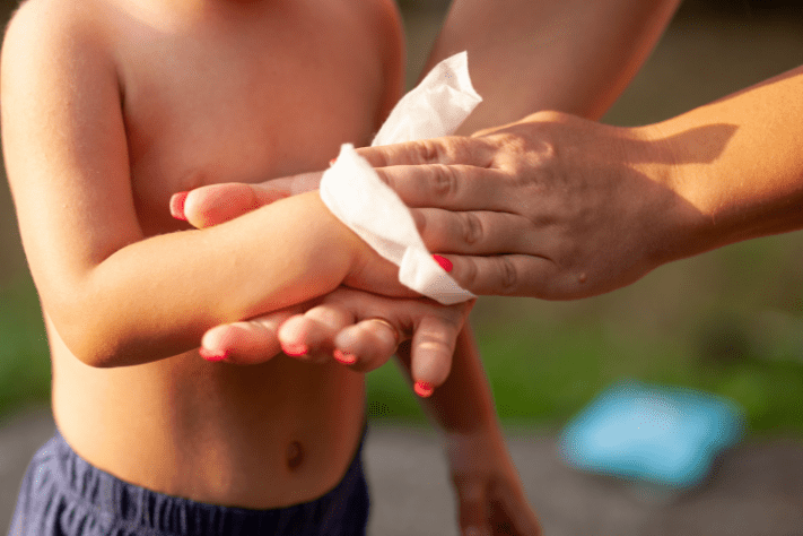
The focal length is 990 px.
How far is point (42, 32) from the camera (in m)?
0.587
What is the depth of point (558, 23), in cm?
75.2
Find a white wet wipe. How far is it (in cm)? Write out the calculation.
Location: (383, 201)
Endpoints: (399, 281), (446, 59)
Size in the image = √((446 − 399)² + (281 − 59)²) = 227 px
Real size ≈ 13.0 cm
Depth = focal length × real size / size in the image = 990 × 13.0 / 227 = 56.7 cm
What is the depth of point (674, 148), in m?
0.676
